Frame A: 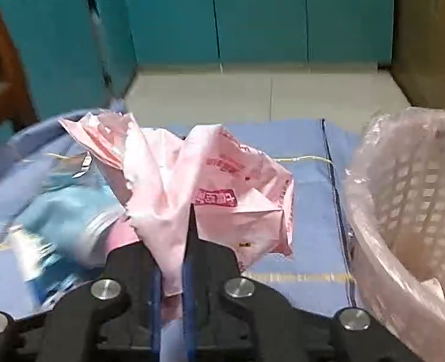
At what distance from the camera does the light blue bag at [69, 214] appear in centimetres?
24.8

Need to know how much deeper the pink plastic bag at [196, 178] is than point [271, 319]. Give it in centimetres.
4.0

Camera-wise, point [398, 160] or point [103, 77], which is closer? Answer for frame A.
point [398, 160]

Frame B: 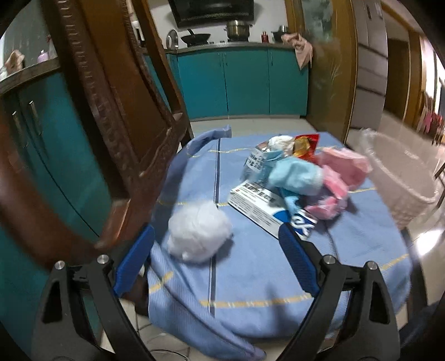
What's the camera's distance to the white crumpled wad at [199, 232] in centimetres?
17.3

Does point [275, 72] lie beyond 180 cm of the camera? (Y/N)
N

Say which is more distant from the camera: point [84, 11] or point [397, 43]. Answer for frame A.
point [397, 43]

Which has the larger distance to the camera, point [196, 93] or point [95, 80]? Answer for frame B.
point [196, 93]

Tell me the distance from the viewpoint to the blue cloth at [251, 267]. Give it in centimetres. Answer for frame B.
18.6

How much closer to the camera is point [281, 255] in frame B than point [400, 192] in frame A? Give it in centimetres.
19.6

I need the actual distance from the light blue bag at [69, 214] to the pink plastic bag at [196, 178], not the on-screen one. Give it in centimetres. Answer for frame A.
16.8

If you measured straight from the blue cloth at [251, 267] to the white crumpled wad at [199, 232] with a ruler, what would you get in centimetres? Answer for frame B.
8.0

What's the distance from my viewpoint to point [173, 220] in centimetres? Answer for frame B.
17.8

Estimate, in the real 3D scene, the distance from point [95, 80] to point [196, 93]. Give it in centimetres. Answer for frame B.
158.4

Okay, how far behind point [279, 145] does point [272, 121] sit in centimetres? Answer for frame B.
127.0

